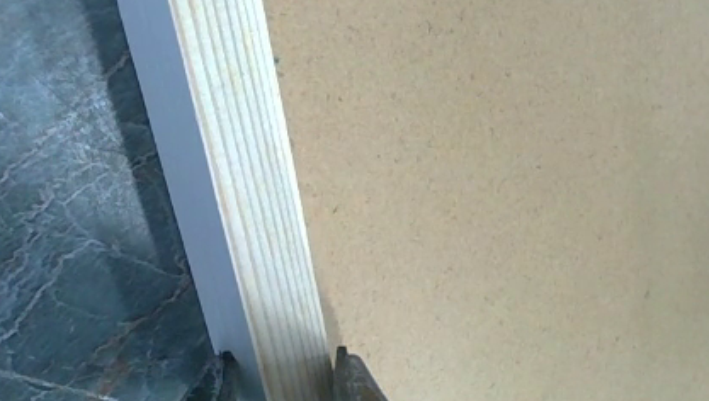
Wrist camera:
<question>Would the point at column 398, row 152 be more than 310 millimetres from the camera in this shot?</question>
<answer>No</answer>
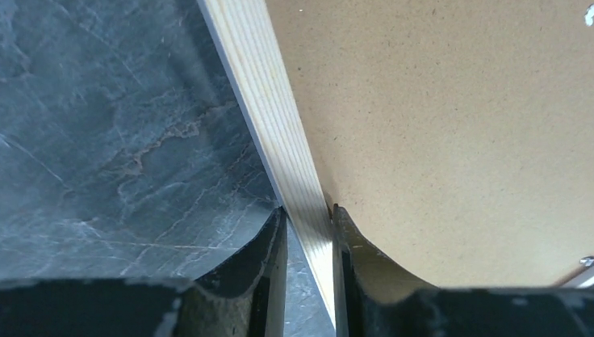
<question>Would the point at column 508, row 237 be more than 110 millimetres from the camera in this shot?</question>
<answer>Yes</answer>
